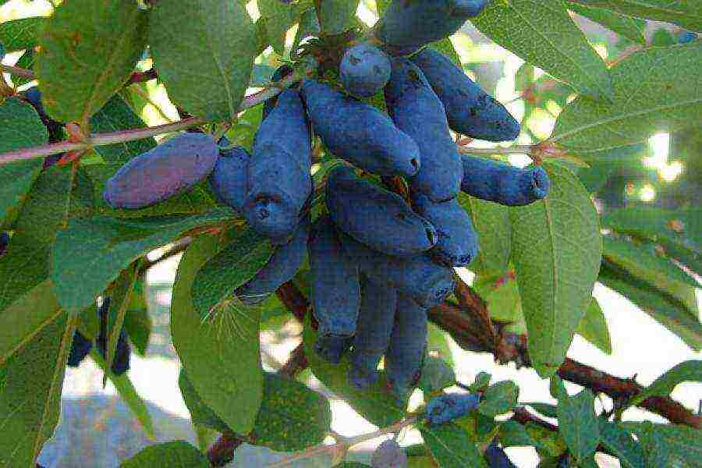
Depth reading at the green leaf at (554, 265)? 27.4 cm
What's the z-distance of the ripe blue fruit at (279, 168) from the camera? 19.8 cm
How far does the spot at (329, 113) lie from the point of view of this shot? 20.5 cm
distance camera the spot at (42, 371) 25.9 cm
